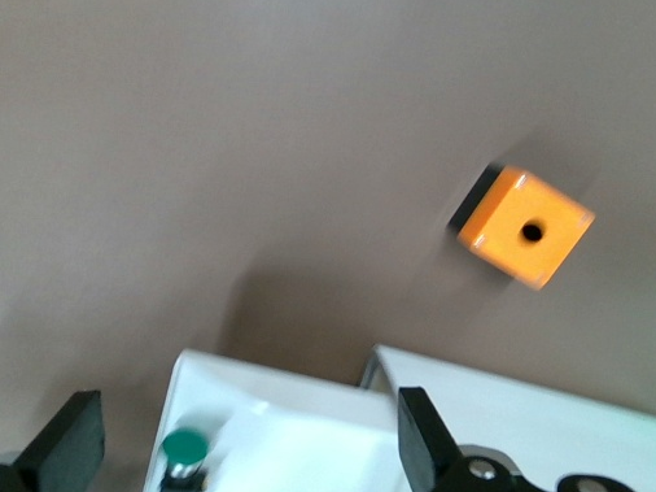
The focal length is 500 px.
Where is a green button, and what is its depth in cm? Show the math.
Position in the image: (186, 445)
Endpoints: (164, 454), (205, 440)
Size in pixels = √((205 − 164)² + (454 − 440)²) = 43 px
Physical size ≈ 3.3 cm
Distance from the camera = focal length × physical size ÷ size in pixels = 500 × 3.3 ÷ 43 = 38.4 cm
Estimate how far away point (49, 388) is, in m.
0.52
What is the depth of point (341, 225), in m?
0.48
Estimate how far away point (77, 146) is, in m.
0.46
